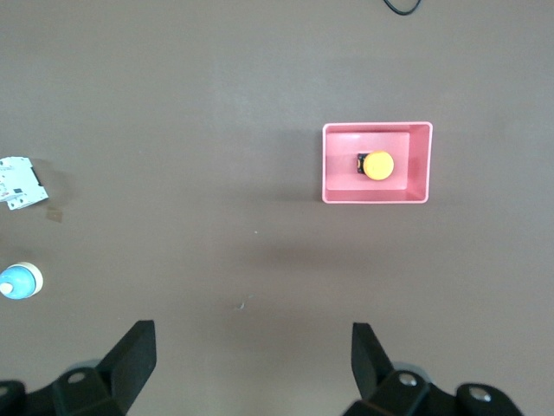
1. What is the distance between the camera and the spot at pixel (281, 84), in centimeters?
About 51.1cm
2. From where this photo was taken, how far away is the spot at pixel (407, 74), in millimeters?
About 496mm
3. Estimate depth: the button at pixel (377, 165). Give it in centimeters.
About 44.3cm
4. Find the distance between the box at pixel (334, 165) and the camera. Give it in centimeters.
About 52.8cm
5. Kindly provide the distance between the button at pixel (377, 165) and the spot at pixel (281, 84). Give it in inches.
About 7.7in
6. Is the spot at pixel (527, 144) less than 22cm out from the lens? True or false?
False
